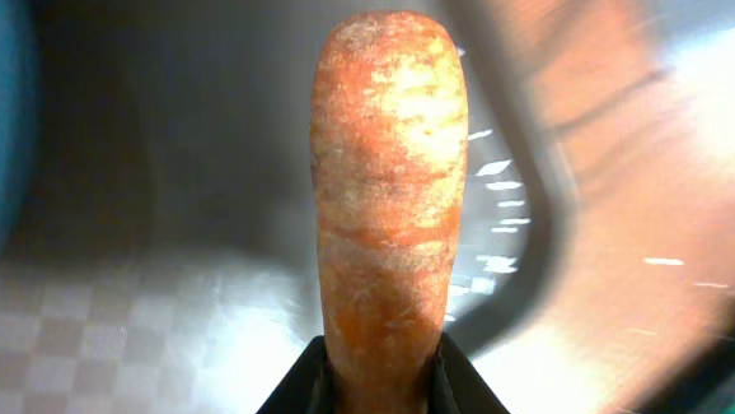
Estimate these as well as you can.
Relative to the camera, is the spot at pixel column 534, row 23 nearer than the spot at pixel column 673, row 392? Yes.
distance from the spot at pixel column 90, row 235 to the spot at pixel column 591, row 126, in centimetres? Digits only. 19.3
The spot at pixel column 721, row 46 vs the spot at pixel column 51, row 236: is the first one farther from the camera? Yes.
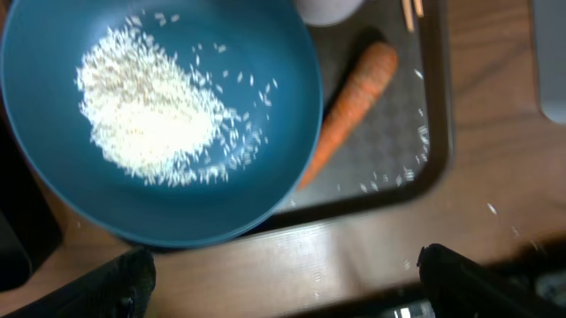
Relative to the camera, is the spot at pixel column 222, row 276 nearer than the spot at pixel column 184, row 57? No.
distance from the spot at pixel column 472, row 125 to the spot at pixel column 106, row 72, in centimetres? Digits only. 29.8
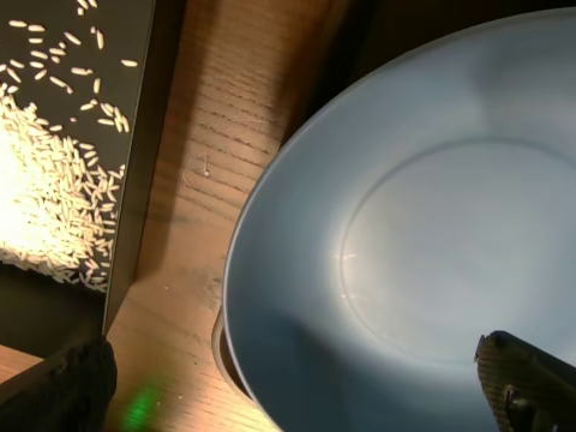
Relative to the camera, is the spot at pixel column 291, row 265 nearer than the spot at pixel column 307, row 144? No.
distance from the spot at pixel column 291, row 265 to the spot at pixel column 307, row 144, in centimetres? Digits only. 6.6
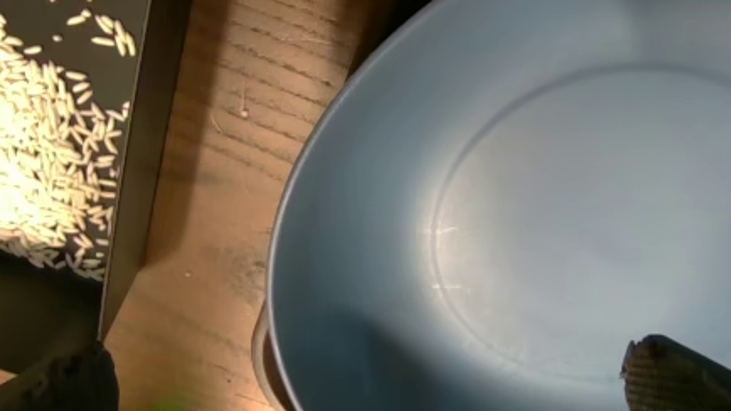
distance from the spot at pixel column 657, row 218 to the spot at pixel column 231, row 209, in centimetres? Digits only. 13.9
